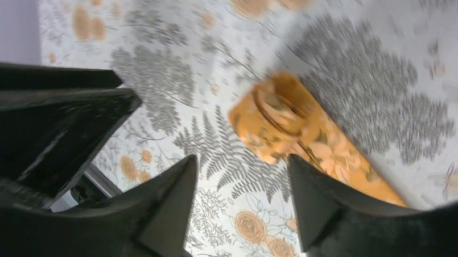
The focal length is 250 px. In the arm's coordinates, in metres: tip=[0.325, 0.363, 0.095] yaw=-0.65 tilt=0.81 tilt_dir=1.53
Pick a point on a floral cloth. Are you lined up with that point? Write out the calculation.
Floral cloth: at (280, 121)
Spot straight below the gripper: (276, 139)
Offset right in the picture ~ 0.004 m
Offset up in the picture ~ 0.014 m
Picture right, in the arm's axes = (cos(yaw), sin(yaw)) = (cos(-0.65), sin(-0.65)) = (0.796, -0.605)
Picture up, in the arm's axes = (-sin(yaw), cos(yaw)) = (0.605, 0.796)
Move = offset right * picture right + offset up * picture up = 0.004 * (0.796, -0.605) + 0.014 * (0.605, 0.796) = (0.012, 0.009) m
Goal = tip + move = (0.325, 0.363) + (0.012, 0.009) = (0.337, 0.372) m
Distance to move = sqrt(0.012**2 + 0.009**2) = 0.015 m
Lined up (within 0.02 m)? 0.015 < 0.02, so yes
